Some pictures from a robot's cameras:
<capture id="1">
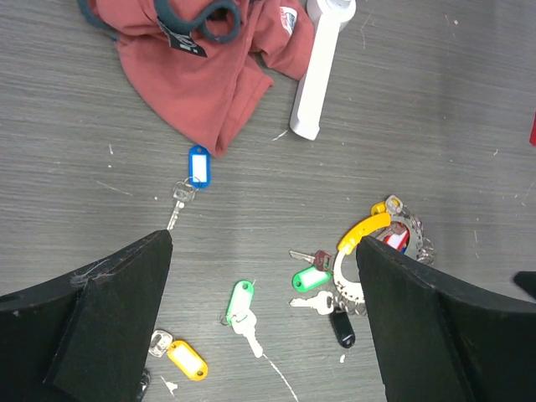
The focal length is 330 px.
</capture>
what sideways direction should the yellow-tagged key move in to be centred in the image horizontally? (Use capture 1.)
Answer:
Right.
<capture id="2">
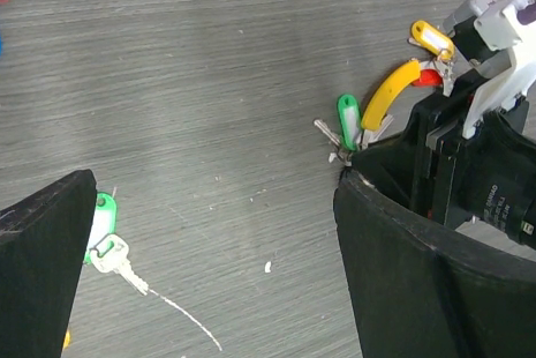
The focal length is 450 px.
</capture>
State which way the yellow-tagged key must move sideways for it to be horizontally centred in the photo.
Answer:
Left.
